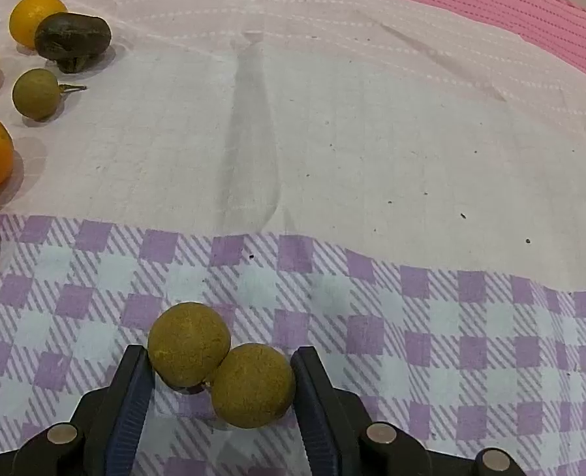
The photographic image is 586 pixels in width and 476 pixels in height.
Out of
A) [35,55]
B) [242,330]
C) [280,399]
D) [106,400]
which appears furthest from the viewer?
[35,55]

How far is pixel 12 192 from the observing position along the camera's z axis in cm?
13.9

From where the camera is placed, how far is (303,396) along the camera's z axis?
0.329 feet

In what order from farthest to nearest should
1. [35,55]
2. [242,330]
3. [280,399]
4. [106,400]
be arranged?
1. [35,55]
2. [242,330]
3. [280,399]
4. [106,400]

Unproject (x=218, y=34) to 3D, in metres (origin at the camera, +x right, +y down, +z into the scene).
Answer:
(-0.038, -0.116, 0.206)

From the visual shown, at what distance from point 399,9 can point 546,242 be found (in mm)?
195

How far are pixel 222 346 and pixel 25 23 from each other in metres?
0.210

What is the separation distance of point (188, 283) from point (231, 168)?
0.168ft

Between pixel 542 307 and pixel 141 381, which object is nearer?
pixel 141 381

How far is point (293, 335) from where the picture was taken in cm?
12.7

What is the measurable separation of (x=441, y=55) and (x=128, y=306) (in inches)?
9.17

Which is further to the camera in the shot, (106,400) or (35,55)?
(35,55)

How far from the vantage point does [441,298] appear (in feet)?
0.478

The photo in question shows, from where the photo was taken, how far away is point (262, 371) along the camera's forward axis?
0.338ft

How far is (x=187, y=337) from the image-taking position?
10.4cm

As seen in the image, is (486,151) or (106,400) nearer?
(106,400)

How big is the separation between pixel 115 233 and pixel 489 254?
15.3 cm

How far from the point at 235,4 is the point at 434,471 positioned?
0.857ft

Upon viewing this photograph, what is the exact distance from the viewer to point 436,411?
4.89 inches

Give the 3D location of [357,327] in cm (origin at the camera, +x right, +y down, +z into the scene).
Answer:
(2.2, 3.0, 13.3)

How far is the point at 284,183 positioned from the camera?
15.8cm

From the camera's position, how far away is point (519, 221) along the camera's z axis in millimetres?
173

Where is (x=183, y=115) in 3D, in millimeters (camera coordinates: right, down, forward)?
(-48, -56, 171)
